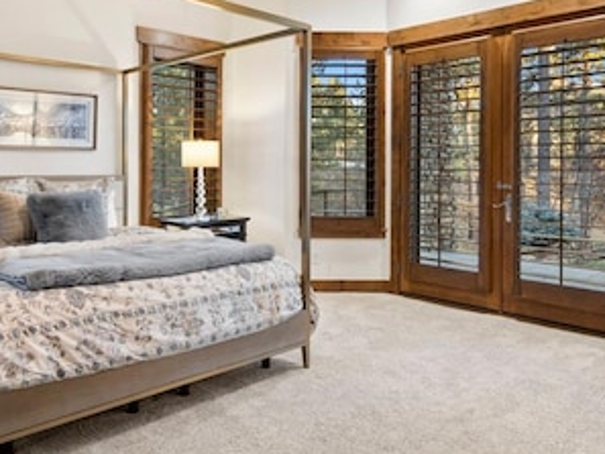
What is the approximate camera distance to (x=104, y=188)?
434 centimetres

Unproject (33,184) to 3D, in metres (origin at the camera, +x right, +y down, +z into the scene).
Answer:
(-1.94, -0.30, 3.87)

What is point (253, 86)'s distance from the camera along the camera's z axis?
558cm

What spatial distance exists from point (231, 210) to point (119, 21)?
209cm

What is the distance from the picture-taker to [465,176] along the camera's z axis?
5108mm

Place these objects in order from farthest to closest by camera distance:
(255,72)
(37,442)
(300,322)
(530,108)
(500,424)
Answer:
(255,72)
(530,108)
(300,322)
(500,424)
(37,442)

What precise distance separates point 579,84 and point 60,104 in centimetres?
387

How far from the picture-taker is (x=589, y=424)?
9.92 feet

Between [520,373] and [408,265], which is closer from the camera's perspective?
[520,373]

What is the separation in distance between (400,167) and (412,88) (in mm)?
716

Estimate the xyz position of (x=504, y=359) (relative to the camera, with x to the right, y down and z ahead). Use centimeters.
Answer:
(118, 79, 391)

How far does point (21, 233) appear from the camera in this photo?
3.46 m

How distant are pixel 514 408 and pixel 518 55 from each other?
2.79 m

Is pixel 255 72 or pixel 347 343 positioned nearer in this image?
pixel 347 343

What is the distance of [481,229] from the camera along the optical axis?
5054mm

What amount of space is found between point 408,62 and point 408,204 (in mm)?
1280

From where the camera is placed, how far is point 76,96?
4.40m

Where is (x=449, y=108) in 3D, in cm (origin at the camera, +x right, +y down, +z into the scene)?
(120, -102, 516)

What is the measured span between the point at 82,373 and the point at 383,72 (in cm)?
406

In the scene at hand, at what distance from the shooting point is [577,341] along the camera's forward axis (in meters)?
4.44

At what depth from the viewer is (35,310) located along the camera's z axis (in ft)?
7.14

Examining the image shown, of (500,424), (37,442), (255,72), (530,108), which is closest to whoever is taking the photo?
(37,442)

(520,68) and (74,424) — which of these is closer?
(74,424)
